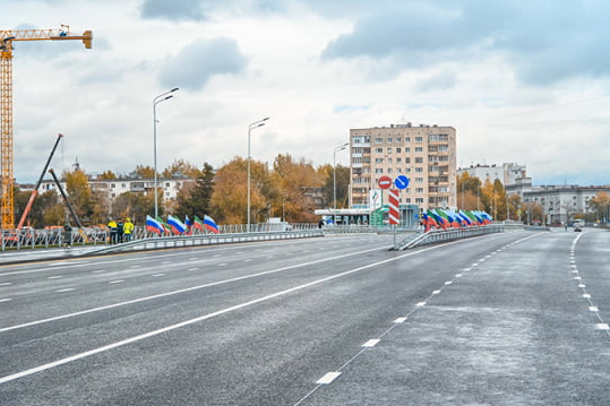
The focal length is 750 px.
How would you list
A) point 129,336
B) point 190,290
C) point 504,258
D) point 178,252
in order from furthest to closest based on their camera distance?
1. point 178,252
2. point 504,258
3. point 190,290
4. point 129,336

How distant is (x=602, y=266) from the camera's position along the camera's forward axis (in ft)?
86.4

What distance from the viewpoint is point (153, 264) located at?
28.7 meters

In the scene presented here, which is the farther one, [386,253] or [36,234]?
[36,234]

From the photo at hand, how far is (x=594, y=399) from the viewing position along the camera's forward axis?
22.1ft

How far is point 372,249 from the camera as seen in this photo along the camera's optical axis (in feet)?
130

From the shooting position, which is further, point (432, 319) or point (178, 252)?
point (178, 252)

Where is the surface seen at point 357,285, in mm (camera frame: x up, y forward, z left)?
(-2016, 18327, -1270)

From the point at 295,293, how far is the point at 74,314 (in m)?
5.18

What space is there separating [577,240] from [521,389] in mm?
54052

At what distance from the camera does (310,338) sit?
400 inches

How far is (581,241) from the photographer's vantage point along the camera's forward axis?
180 ft

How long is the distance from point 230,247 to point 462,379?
3908cm

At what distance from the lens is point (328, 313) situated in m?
12.8

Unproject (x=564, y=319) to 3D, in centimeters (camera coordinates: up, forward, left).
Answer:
(-189, 1223, -421)

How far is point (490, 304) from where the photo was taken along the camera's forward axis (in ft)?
46.7

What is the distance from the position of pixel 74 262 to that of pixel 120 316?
61.4 feet

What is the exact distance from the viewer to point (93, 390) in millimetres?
7108

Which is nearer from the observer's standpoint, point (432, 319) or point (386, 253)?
point (432, 319)

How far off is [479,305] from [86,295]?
8.39 meters

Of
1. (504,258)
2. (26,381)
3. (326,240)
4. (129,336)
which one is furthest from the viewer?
(326,240)

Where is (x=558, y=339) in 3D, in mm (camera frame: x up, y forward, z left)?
(-1843, 10121, -3410)

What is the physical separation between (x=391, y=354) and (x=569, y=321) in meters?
4.35
